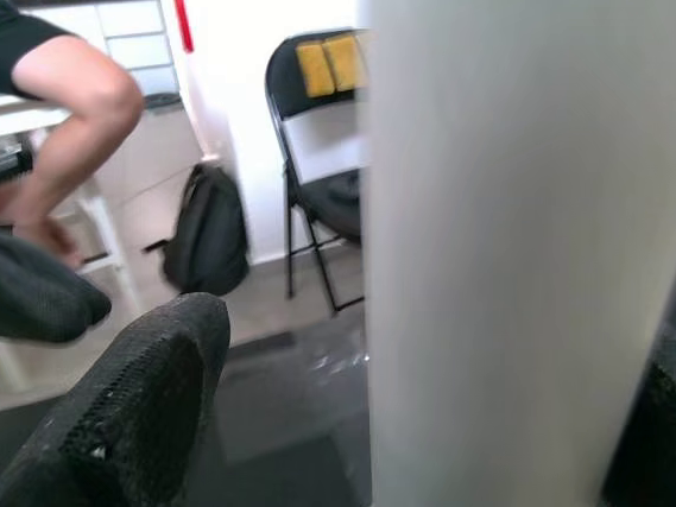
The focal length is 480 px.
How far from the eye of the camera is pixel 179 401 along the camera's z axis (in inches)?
2.87

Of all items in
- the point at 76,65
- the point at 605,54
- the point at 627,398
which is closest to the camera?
the point at 605,54

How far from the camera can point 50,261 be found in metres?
0.169

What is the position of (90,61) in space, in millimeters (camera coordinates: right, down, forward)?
(-470, -366, 903)

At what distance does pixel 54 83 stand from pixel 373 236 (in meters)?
1.032

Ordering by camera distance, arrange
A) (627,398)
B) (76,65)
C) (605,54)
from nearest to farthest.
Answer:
(605,54) < (627,398) < (76,65)

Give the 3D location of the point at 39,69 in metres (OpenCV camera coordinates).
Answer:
(-0.549, -0.339, 0.876)

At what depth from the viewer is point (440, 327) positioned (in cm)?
5.7

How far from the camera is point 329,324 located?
0.985 ft

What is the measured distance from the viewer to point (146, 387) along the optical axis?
6.5cm

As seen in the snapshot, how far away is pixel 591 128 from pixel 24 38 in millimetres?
1100

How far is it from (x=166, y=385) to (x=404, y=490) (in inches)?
1.51

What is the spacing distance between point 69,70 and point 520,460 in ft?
3.423

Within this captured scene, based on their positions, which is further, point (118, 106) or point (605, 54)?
point (118, 106)

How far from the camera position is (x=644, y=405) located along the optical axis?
65mm

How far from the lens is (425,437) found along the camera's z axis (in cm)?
6.4

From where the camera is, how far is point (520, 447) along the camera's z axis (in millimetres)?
61

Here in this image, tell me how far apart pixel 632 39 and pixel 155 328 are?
0.230ft

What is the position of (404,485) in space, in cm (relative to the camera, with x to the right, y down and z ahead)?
(1.0, 3.4, 7.1)

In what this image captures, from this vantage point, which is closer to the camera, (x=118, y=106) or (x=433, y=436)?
(x=433, y=436)

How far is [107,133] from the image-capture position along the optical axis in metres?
0.940

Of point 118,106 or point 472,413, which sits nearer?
point 472,413
